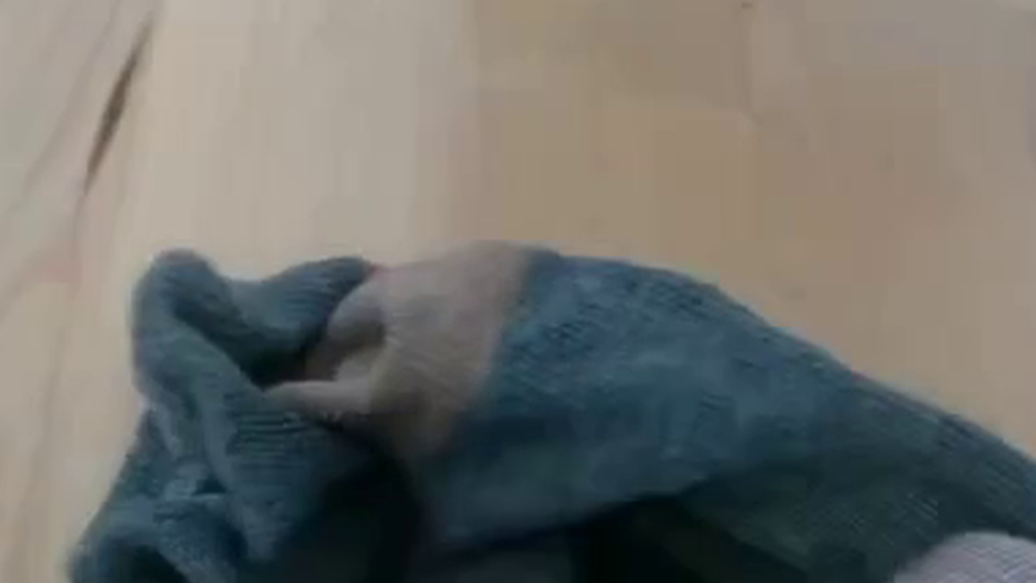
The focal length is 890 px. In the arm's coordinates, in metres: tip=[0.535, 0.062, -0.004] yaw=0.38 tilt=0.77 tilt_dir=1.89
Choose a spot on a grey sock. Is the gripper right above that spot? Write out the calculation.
Grey sock: at (443, 423)
Going straight down, the gripper lands at: (499, 531)
Gap right in the picture ≈ -0.008 m
Gap up in the picture ≈ 0.010 m
Picture right, in the arm's axes = (cos(yaw), sin(yaw)) = (cos(0.38), sin(0.38)) = (0.929, 0.371)
Picture up, in the arm's axes = (-sin(yaw), cos(yaw)) = (-0.371, 0.929)
Move = gap right × picture right + gap up × picture up = -0.008 × (0.929, 0.371) + 0.010 × (-0.371, 0.929) = (-0.011, 0.006) m
Goal = tip + move = (0.535, 0.062) + (-0.011, 0.006) = (0.524, 0.068) m
Length of the move = √((-0.011)² + 0.006²) = 0.013 m
Lined up (within 0.02 m)? 0.013 < 0.02, so yes
